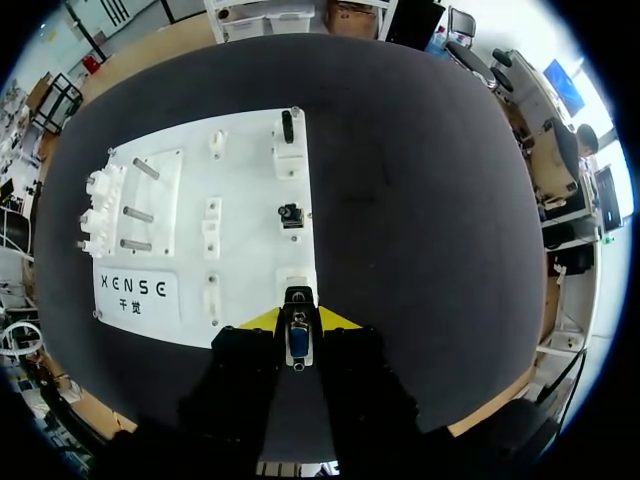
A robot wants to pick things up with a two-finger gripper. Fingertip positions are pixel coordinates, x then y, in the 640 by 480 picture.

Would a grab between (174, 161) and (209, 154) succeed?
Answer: No

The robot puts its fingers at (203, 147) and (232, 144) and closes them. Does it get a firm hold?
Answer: Yes

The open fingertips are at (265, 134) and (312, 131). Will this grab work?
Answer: Yes

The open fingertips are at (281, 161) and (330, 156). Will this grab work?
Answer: No

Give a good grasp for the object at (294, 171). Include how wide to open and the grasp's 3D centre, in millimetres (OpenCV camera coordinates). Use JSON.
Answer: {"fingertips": [[267, 134], [309, 144]], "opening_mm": 41, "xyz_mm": [-18, -86, 179]}

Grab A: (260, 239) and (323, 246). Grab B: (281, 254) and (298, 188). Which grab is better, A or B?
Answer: B

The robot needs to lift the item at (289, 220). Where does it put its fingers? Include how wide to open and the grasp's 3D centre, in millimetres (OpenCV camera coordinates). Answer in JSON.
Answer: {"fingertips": [[269, 224], [315, 218]], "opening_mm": 40, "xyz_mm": [-14, -11, 184]}

